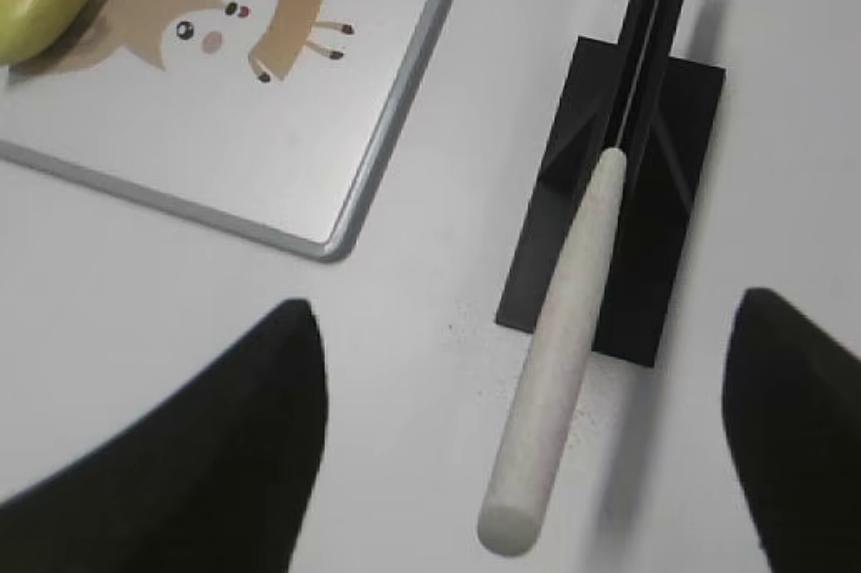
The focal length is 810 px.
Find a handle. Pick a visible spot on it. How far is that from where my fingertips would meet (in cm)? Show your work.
Where the fingertips would meet: pixel (527, 358), depth ~ 12.1 cm
Handle: pixel (545, 397), depth ~ 24.2 cm
Ahead = object depth - fingertip depth = 24.2 - 12.1 = 12.1 cm
Right of the fingertips ~ 0.4 cm
Down from the fingertips ~ 3.7 cm
Total distance = sqrt(ahead**2 + right**2 + down**2) = sqrt(12.1**2 + 0.4**2 + 3.7**2) = 12.7 cm
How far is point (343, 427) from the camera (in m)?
0.387
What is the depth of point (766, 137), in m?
0.412
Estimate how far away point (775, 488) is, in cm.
10.2
